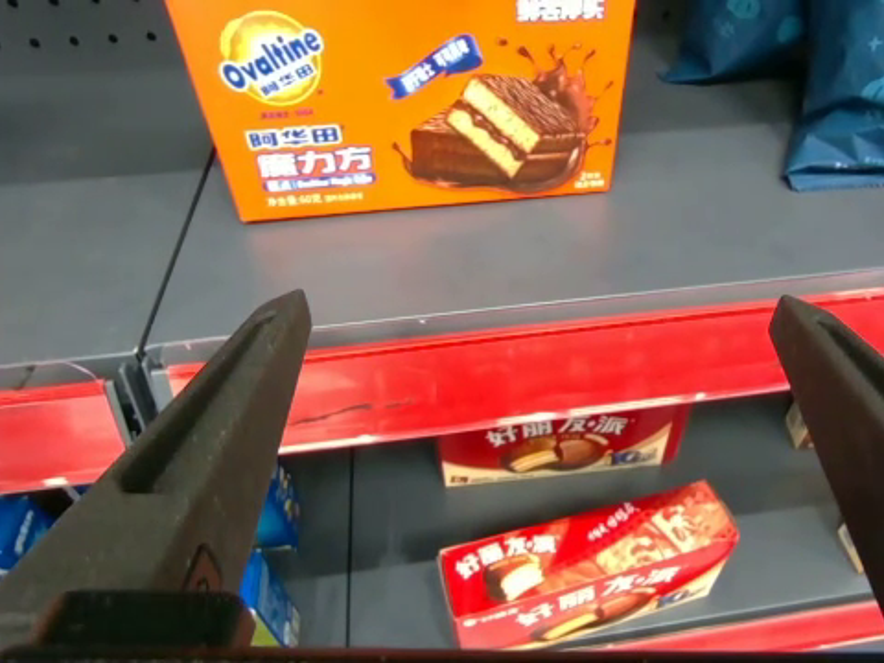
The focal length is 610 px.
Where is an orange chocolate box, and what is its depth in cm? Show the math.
Pixel: (551, 581)
Opposite edges: (451, 609), (738, 533)
Size in pixels = √((738 - 451)² + (609 - 533)²) = 297 px
Physical size ≈ 24.5 cm
Distance = focal length · physical size / size in pixels = 610 · 24.5 / 297 = 50.3 cm
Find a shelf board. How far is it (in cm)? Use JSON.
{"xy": [789, 573], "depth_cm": 58.9}
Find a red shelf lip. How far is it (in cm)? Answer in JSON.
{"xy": [23, 441], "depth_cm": 22.0}
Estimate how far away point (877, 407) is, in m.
0.091
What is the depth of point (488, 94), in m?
0.267
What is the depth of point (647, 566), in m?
0.485
